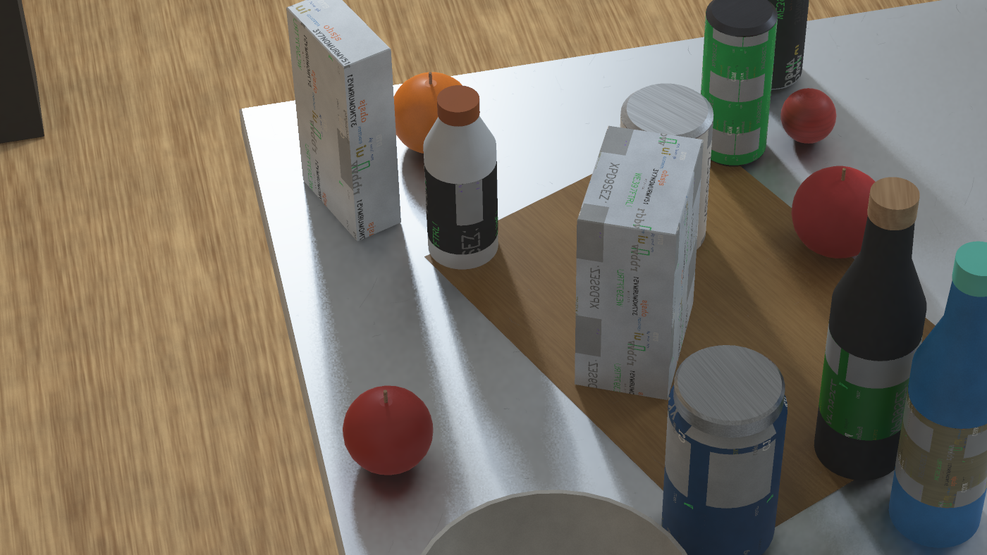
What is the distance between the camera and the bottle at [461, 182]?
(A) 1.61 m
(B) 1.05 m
A
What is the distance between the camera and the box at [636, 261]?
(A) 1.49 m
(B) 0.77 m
A
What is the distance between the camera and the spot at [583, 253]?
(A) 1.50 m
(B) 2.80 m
A
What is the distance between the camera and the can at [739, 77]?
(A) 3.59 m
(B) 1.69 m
B
